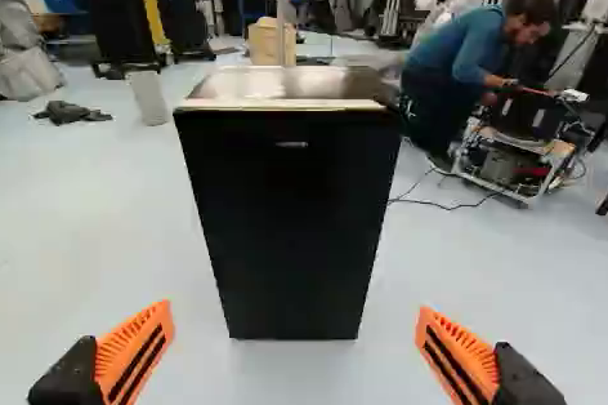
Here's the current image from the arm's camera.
In reality, the door at <289, 230> is 43.1 centimetres wide.
Comparing the door at <289, 230> and the closed fridge at <289, 115>, the more distant object is the door.
The estimated distance from the closed fridge at <289, 115> to the door at <289, 230> is 27.1 centimetres.
